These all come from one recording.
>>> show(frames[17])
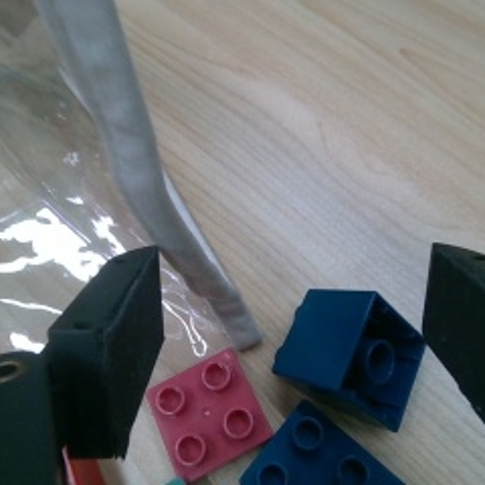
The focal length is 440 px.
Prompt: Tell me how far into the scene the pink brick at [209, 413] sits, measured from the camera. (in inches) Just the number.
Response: 5.4

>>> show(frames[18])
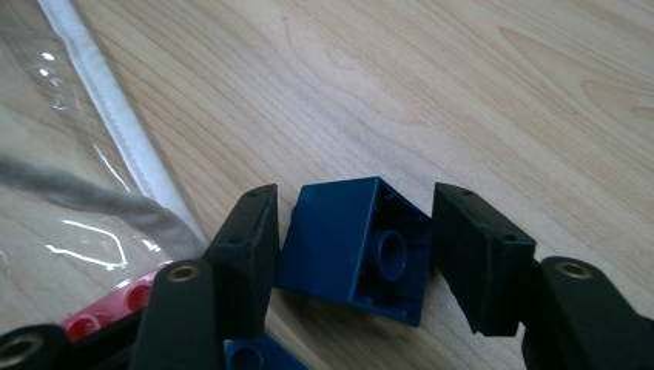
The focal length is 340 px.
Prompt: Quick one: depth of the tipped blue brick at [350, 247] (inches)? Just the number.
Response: 3.0

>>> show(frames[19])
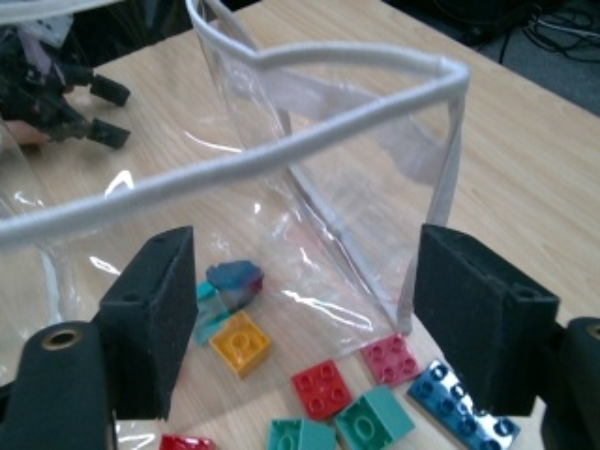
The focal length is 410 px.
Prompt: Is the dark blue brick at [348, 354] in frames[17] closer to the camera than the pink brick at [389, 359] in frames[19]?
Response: yes

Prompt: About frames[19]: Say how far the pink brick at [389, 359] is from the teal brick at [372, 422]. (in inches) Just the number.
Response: 1.9

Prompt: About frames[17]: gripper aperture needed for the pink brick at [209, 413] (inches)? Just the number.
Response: 1.2

